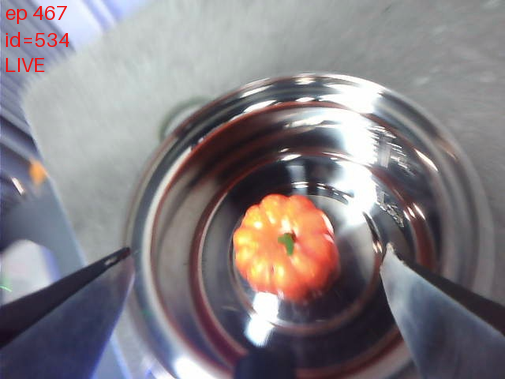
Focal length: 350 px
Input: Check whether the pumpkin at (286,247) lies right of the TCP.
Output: Yes
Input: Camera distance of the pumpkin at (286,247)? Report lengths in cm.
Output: 24.7 centimeters
